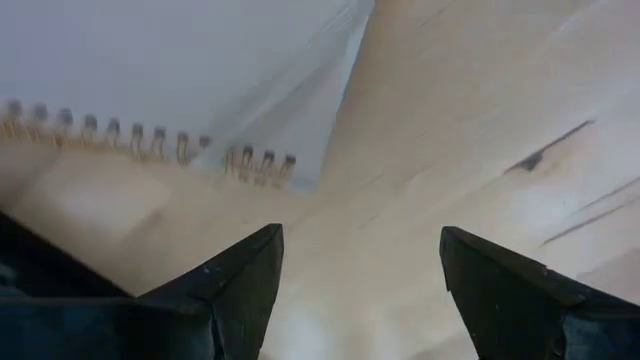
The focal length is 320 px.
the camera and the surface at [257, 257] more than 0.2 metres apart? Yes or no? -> no
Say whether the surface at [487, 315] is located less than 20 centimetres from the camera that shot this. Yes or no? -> yes
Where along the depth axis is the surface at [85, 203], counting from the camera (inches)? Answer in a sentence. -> The surface at [85, 203] lies at roughly 5.0 inches from the camera.
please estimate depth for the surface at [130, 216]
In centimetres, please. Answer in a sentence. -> In this image, the depth of the surface at [130, 216] is roughly 13.0 centimetres.
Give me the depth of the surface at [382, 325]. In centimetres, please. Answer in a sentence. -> The distance between the lens and the surface at [382, 325] is 16.3 centimetres.
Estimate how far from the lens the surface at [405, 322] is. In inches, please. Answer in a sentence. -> From where the picture was taken, the surface at [405, 322] is about 6.4 inches away.
